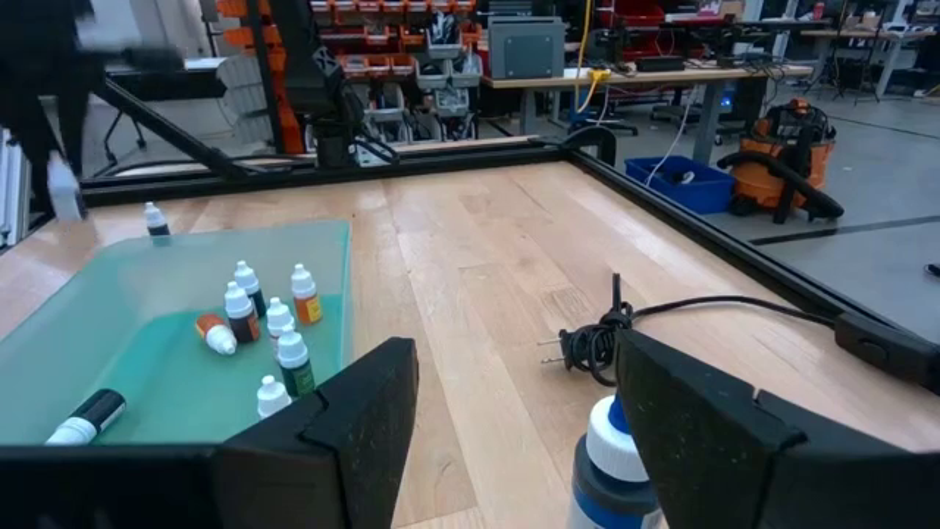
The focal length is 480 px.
> State the lateral offset of the translucent green tray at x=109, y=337 with respect to the gripper tips.
left 28.7 cm
> Tell me whether the jaws would still fall short of the translucent green tray once pushed 35 cm along their axis. (Y/N)
N
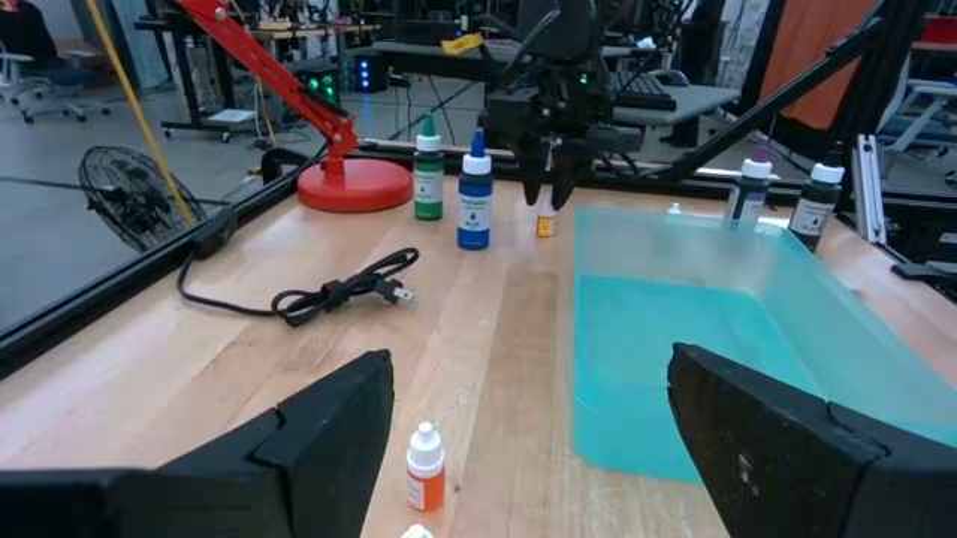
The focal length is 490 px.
> State the lateral offset of the tiny bottle at x=426, y=453 with respect to the gripper tips.
left 3.8 cm
> Tell me whether the jaws would still fall short of the tiny bottle at x=426, y=453 once pushed 18 cm along their axis. (Y/N)
N
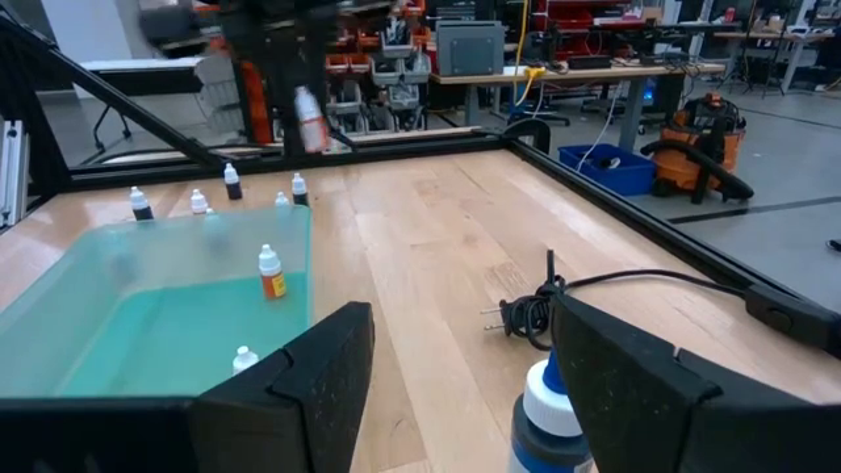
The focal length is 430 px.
> State the lateral offset of the translucent green tray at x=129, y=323 with respect to the gripper tips.
left 26.4 cm
> Tell me whether the jaws would still fall short of the translucent green tray once pushed 9 cm along their axis. (Y/N)
Y
